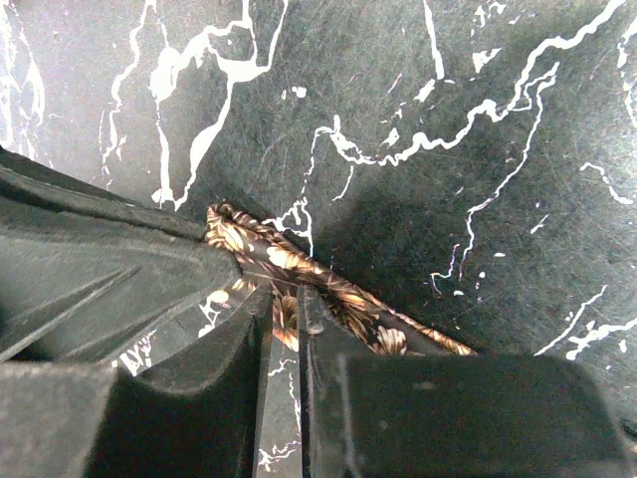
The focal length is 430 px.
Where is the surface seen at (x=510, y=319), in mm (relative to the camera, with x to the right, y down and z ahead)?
(53, 22, 122)

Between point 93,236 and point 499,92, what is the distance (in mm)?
115

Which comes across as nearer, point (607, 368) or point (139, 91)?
point (607, 368)

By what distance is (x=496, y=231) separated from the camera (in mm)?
116

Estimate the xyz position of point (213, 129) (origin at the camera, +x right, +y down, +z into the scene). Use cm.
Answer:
(-3.7, -3.9, 15.2)

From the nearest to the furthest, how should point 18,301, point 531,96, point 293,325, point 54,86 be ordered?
point 531,96, point 18,301, point 293,325, point 54,86

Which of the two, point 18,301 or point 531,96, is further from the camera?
point 18,301

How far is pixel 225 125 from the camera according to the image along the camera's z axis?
0.15 metres

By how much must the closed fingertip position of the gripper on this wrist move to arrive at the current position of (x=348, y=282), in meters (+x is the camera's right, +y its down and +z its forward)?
(0.022, -0.005, -0.004)

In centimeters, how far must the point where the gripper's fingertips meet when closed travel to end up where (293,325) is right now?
1.5

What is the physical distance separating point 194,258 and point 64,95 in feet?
0.36

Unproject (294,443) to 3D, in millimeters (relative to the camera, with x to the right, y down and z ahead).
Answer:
(-11, 90, 188)

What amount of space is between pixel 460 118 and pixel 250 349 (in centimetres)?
7.7

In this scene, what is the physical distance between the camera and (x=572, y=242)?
4.24 inches

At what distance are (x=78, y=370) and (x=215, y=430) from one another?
28mm

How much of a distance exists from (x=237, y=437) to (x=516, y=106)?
0.10m

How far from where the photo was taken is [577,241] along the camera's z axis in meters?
0.11

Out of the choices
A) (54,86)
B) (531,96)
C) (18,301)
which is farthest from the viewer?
(54,86)

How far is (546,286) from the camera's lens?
0.11 meters

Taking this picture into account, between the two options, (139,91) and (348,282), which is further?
(139,91)

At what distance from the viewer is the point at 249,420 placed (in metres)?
0.09

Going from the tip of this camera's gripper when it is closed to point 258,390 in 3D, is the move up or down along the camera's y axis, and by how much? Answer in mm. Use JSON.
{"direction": "down", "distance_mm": 19}

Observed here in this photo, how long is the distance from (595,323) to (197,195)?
5.35 inches

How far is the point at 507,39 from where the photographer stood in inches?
3.96

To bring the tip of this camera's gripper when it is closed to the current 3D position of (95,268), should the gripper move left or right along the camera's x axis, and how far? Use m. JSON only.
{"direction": "left", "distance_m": 0.056}

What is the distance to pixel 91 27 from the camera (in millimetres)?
166

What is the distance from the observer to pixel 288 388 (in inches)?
7.00
